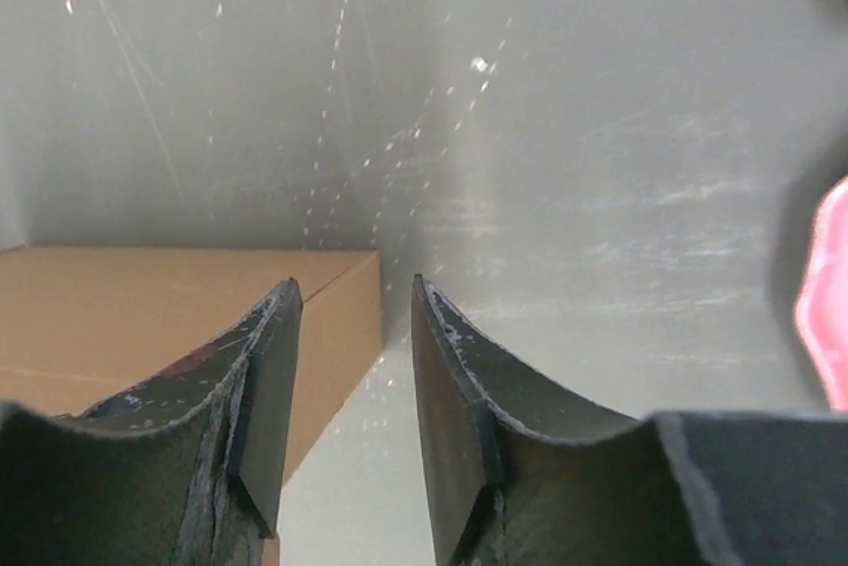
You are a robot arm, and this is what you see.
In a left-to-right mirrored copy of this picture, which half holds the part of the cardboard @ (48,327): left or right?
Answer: right
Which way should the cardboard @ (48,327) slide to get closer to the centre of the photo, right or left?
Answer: right
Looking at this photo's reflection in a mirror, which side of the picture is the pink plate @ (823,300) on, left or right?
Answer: left
